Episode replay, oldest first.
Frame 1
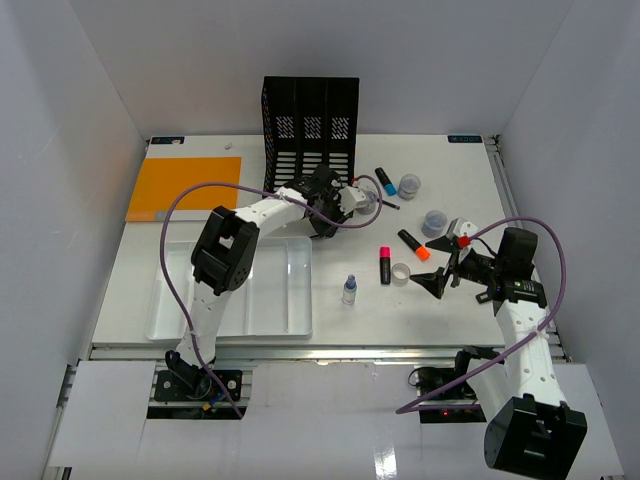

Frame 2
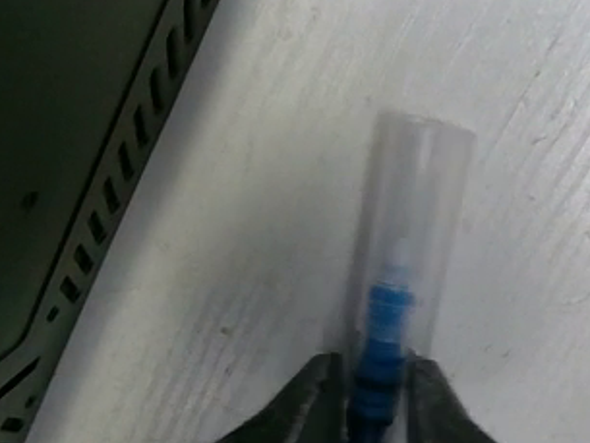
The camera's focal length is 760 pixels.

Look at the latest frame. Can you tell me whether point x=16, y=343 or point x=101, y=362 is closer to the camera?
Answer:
point x=16, y=343
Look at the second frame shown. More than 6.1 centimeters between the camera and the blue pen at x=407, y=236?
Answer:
yep
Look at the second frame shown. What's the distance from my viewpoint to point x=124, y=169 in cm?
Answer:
13.7
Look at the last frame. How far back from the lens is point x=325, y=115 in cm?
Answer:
13.7
